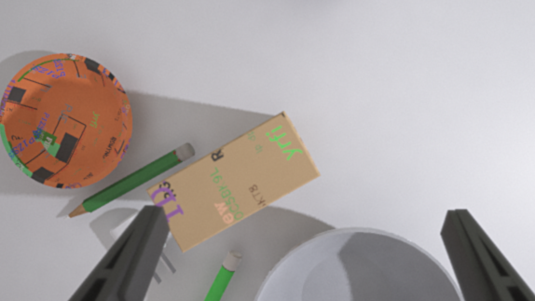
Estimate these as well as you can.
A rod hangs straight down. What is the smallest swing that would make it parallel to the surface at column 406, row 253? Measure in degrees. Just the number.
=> 29
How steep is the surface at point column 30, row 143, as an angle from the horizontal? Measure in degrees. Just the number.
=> 54
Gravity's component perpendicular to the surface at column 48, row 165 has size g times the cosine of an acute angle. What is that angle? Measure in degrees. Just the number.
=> 55
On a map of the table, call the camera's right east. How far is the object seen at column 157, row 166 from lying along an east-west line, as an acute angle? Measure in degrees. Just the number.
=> 29
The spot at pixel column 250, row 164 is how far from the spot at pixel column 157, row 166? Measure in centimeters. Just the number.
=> 12.3
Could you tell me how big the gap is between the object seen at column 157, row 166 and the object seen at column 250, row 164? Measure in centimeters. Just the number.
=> 1.0
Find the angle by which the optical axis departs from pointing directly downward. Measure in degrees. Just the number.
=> 6
